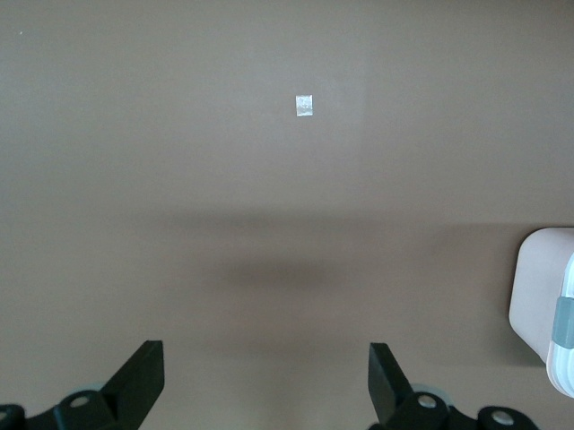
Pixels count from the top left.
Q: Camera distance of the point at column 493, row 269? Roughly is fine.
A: 574 mm.
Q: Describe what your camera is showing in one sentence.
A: Two black gripper fingers reach in from the bottom over a mostly bare grey-beige surface with a small whitish square on it and a rounded white object with a grey-green clip-like part at the right edge.
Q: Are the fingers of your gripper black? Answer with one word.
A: Yes
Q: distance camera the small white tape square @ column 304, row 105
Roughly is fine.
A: 515 mm.
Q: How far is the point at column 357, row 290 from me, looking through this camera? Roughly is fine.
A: 580 mm.
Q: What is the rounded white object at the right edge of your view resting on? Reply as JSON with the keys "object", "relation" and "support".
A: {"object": "rounded white object", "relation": "on", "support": "plain grey-beige surface"}
